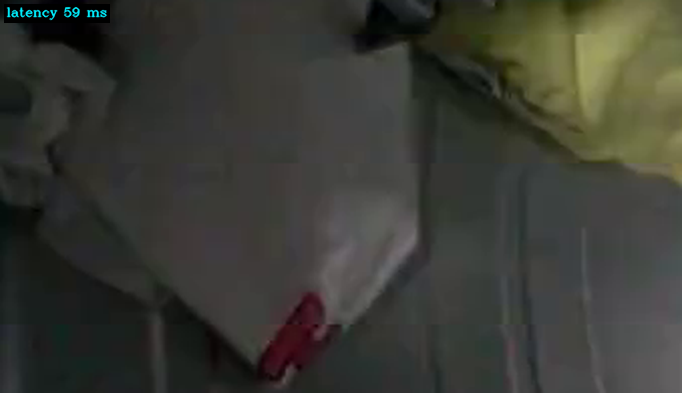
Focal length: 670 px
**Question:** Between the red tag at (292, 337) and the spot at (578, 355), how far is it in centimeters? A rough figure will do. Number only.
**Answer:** 9

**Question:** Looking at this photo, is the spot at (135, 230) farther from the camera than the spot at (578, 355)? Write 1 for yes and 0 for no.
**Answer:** 0

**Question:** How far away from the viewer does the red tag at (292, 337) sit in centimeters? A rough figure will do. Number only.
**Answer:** 16

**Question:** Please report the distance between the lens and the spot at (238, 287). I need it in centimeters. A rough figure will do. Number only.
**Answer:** 16

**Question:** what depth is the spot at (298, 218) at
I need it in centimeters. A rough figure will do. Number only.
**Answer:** 16

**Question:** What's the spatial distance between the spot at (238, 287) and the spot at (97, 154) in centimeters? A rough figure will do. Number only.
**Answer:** 5

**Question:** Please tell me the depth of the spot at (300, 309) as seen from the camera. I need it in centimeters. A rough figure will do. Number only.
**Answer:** 16

